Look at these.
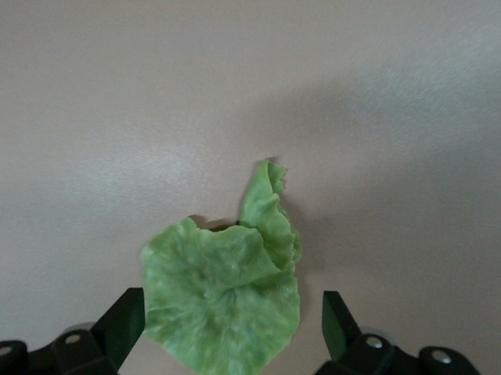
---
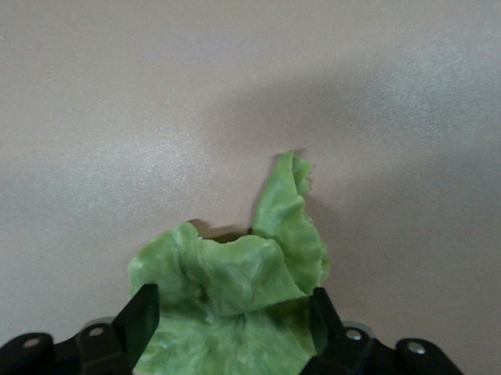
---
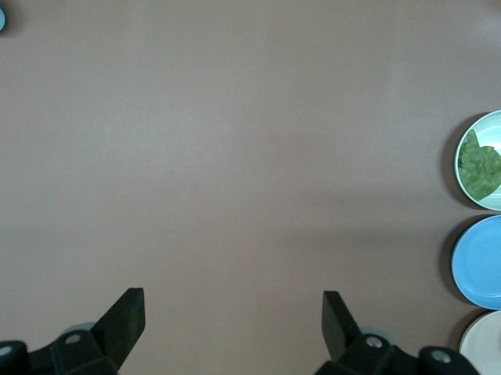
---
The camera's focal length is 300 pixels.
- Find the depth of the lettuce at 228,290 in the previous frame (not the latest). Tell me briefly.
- 14 centimeters, roughly.
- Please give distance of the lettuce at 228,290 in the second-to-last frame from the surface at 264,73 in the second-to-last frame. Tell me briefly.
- 10 centimeters
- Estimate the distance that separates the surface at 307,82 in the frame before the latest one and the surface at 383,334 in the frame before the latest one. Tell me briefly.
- About 14 centimeters, straight-line.
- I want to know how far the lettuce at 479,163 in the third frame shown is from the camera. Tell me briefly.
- Around 59 centimeters.
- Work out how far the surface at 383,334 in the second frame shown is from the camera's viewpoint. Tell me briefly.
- About 16 centimeters.
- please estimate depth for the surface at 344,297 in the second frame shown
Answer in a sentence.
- The camera is 16 centimeters from the surface at 344,297 in the second frame shown.
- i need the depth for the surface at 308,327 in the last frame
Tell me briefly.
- Roughly 63 centimeters.
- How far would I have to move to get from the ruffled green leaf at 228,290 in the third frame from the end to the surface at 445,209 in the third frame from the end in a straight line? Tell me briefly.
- Around 15 centimeters, point to point.
